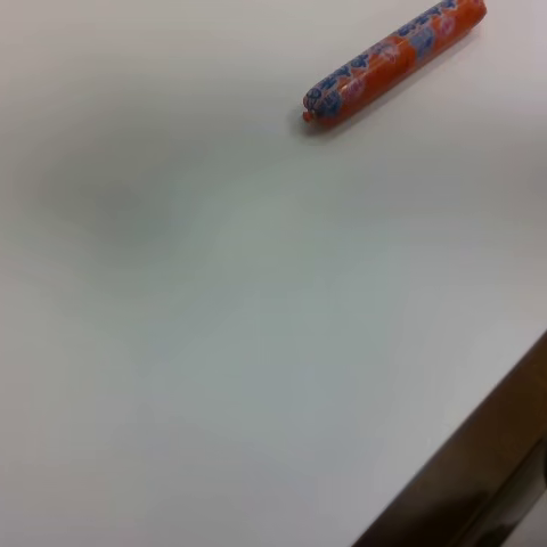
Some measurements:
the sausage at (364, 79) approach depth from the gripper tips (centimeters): 36.3
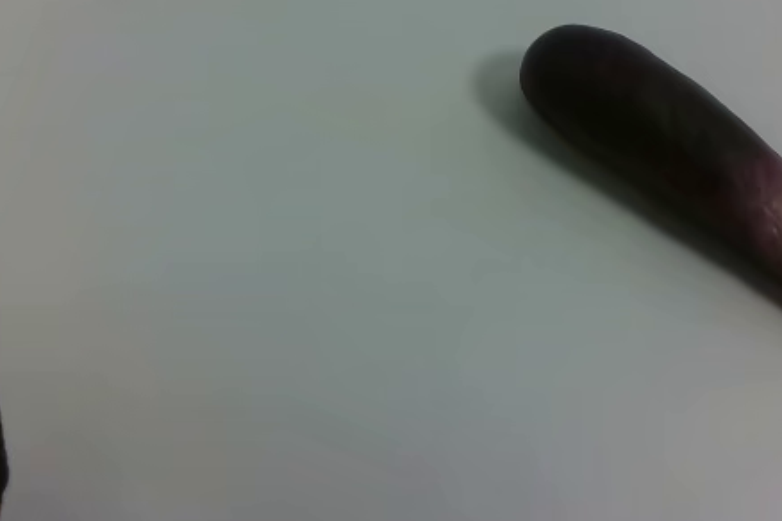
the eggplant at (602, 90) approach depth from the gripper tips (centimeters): 26.7
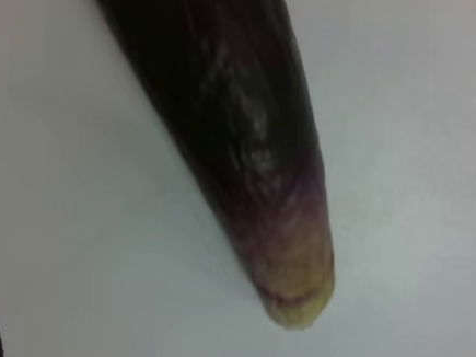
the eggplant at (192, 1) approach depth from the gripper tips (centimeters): 5.5
